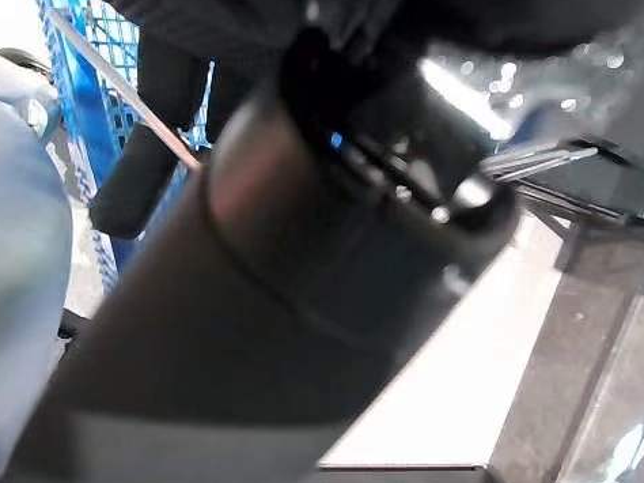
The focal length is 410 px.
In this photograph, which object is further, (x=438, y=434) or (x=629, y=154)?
(x=438, y=434)

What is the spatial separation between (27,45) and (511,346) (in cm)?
84.7

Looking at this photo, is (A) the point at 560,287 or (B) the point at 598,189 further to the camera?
(A) the point at 560,287

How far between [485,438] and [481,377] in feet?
0.471

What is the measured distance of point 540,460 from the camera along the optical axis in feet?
2.445

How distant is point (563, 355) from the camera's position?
0.742 meters

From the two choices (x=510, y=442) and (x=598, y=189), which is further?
(x=510, y=442)

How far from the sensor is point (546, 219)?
72.0 cm

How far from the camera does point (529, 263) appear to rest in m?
0.733

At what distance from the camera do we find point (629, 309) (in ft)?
2.150

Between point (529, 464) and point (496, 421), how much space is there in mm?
86

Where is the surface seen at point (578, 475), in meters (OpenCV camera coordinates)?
(0.440, 0.402, 0.711)

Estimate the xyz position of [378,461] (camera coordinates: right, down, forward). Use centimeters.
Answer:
(9.8, 38.3, 72.6)

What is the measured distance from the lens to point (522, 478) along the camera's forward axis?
0.767 metres

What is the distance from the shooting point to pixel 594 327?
0.701m

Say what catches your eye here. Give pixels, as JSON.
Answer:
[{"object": "blue mesh", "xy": [88, 85]}]

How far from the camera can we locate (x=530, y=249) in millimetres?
726

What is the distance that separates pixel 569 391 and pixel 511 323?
14.4 centimetres
